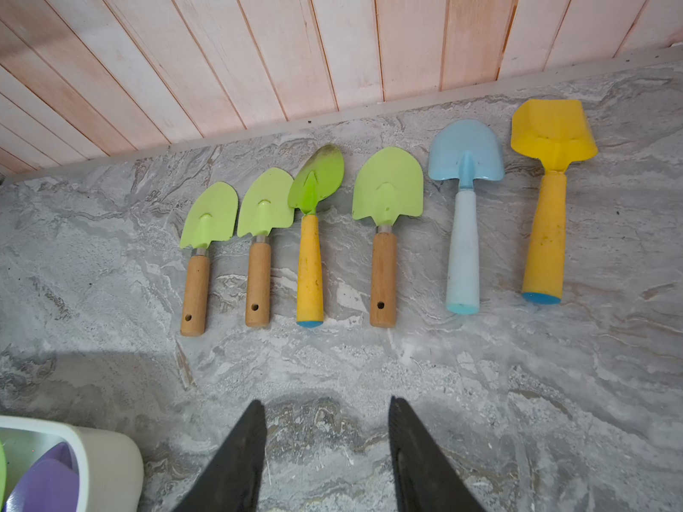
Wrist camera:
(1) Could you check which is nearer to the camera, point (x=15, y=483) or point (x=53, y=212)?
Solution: point (x=15, y=483)
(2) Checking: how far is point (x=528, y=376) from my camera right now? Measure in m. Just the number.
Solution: 0.226
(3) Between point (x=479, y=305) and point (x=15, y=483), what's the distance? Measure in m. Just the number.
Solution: 0.459
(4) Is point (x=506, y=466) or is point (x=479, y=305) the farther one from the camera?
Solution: point (x=479, y=305)
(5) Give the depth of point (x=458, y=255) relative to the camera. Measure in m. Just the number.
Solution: 0.248
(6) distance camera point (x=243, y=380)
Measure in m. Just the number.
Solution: 0.272
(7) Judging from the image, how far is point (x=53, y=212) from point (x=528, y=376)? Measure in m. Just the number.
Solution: 0.657
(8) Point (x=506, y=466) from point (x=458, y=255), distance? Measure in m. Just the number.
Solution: 0.146
